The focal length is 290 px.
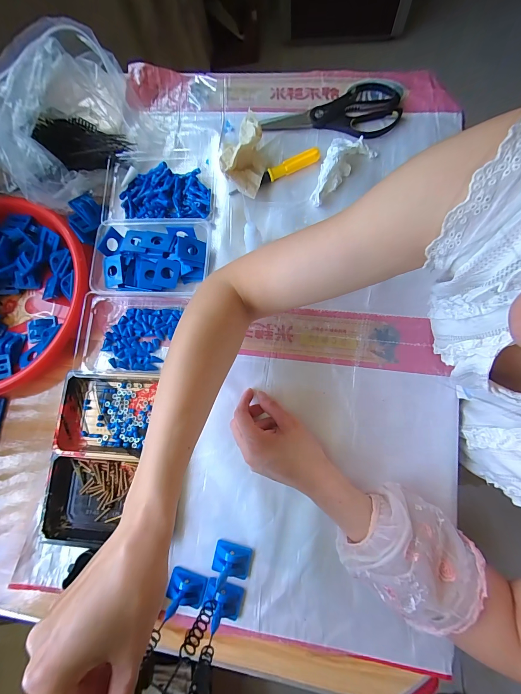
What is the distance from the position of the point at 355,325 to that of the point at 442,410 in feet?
0.501

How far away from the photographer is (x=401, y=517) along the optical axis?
0.952 feet

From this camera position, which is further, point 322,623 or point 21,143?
point 21,143

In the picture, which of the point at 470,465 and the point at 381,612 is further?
the point at 470,465

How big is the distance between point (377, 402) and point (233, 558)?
0.858ft

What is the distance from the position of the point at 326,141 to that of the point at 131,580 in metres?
0.589

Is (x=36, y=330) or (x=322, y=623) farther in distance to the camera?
(x=36, y=330)

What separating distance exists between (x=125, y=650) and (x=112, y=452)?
224 millimetres

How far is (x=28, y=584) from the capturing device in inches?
14.74

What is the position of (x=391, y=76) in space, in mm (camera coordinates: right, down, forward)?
(216, -446, 481)

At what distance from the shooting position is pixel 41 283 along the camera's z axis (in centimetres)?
45.8

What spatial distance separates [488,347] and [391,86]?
485mm

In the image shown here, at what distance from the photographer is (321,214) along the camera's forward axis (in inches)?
17.31

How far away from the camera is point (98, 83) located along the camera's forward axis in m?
0.449

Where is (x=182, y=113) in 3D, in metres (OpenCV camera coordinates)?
(-0.134, -0.403, 0.503)

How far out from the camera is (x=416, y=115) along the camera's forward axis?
461 mm

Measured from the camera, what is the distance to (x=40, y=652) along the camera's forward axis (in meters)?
0.181

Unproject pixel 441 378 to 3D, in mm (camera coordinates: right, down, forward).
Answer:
(233, 41, 377)

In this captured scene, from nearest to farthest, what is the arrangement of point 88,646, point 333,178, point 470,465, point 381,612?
point 88,646, point 381,612, point 470,465, point 333,178

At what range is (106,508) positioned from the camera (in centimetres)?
38.4

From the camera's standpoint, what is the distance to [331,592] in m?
0.342

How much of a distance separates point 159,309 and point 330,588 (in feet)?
1.371

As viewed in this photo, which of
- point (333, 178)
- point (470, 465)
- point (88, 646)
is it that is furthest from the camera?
point (333, 178)
